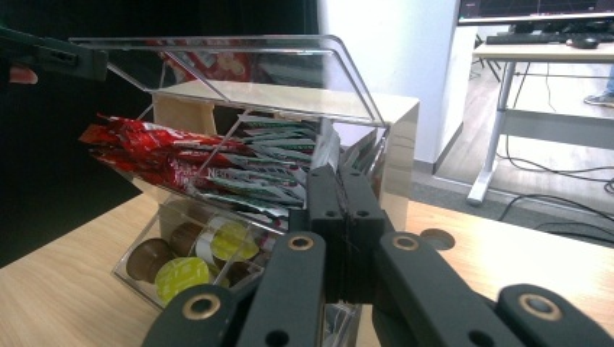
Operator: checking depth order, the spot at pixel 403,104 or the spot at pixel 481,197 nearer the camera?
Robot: The spot at pixel 403,104 is in front.
